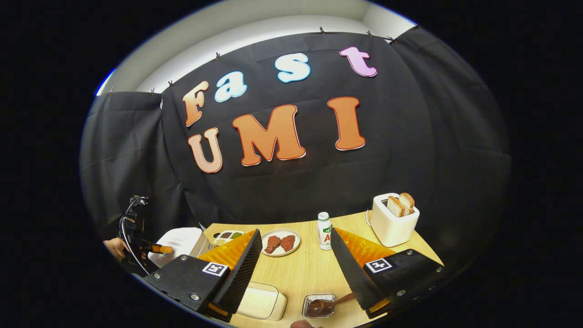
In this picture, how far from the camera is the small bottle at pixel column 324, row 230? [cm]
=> Estimated at 46.0 cm.
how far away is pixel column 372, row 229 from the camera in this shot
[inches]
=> It's roughly 20.5 in from the lens.
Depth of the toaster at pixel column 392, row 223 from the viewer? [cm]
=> Approximately 34.2 cm.
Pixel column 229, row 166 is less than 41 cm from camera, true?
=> Nope
